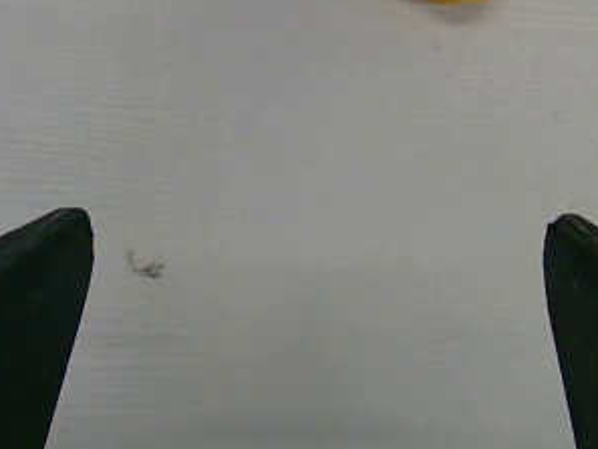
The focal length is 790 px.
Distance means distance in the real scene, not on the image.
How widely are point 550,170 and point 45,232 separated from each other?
11.13 inches

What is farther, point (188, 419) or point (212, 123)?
point (188, 419)

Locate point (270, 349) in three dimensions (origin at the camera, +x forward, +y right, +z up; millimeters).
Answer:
(358, -12, -55)

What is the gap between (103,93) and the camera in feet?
1.054

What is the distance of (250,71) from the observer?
12.98 inches

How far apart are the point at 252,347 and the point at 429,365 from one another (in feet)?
0.276

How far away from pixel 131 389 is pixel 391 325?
11.8 centimetres

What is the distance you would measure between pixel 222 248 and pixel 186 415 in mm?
76

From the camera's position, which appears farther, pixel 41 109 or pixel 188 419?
pixel 188 419

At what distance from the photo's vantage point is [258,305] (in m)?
0.353

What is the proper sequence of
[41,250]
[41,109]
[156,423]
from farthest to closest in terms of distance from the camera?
[156,423] > [41,109] > [41,250]

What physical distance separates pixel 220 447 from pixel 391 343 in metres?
0.089

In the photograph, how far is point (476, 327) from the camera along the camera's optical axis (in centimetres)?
37.4

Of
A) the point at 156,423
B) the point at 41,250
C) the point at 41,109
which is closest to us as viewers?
the point at 41,250

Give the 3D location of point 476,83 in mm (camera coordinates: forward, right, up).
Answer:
(348, 80, 64)

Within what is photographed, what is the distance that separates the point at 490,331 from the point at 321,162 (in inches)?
4.59

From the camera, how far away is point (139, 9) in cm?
31.7

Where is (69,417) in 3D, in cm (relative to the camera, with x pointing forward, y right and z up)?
(34.8, -9.7, -8.1)

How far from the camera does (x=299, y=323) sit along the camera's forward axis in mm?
358

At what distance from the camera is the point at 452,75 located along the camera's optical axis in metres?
0.346

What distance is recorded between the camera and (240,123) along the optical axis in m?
0.334

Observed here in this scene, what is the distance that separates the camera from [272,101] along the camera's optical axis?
33.4 cm
